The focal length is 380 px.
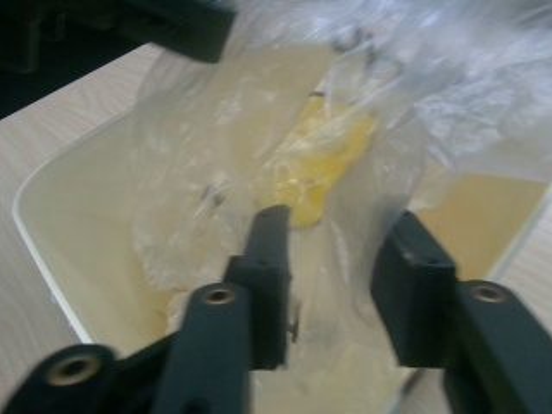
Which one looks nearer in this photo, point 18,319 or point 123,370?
point 123,370

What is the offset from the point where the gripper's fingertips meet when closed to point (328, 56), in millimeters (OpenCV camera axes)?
(9, -76, 59)

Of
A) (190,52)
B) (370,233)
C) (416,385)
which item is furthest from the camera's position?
(416,385)

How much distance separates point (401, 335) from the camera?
77 millimetres

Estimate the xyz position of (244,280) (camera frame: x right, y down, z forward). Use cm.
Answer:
(-0.6, 1.5, 7.6)

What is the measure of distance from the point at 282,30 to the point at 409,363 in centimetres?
15.3

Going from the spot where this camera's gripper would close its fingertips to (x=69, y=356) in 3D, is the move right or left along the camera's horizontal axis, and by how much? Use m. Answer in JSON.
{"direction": "left", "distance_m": 0.047}

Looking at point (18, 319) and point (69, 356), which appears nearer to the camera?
point (69, 356)

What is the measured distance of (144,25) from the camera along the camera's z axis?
14.9cm

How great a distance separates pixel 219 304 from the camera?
6.8 cm

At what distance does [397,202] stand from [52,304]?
0.292 meters

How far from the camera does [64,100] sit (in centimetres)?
48.8

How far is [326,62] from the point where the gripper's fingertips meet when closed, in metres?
0.094

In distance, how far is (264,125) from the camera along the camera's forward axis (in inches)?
7.03

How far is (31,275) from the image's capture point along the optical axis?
313mm

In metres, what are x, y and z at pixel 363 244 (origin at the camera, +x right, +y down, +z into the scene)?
(0.022, 0.009, 0.095)

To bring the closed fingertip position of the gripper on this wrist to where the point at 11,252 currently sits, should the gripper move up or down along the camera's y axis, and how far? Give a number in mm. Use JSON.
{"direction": "down", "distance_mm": 33}

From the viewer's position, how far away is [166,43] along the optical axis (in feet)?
0.493

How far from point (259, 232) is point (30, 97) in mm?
573

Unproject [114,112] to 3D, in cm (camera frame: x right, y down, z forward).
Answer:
(-18.8, -11.0, 44.8)

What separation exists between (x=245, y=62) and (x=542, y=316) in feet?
0.743

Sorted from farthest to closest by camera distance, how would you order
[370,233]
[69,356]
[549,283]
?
[549,283] → [370,233] → [69,356]

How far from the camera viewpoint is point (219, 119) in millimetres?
180

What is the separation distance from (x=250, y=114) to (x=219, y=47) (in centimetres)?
3.9

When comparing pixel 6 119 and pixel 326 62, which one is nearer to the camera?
pixel 326 62

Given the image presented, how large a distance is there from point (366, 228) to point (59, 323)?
10.61 inches

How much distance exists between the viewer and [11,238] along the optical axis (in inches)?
13.57
